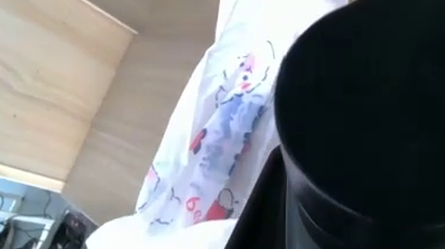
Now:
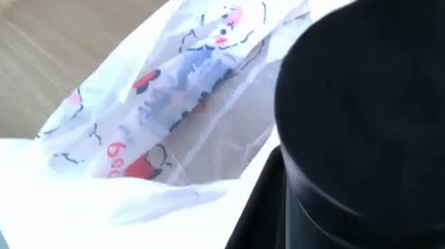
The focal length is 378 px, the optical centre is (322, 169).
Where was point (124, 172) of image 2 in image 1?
[204, 219]
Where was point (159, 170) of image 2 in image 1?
[231, 209]
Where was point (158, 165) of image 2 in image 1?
[229, 205]
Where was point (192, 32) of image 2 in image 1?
[221, 87]
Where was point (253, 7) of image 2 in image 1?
[261, 48]
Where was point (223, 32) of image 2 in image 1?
[244, 78]
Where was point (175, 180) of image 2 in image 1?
hidden
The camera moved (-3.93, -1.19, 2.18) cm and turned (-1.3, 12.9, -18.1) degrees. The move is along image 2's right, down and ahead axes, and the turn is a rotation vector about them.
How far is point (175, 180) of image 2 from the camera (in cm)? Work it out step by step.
Match in image 1: hidden, so can't triangulate
Depth by eye ≈ 35.1 cm
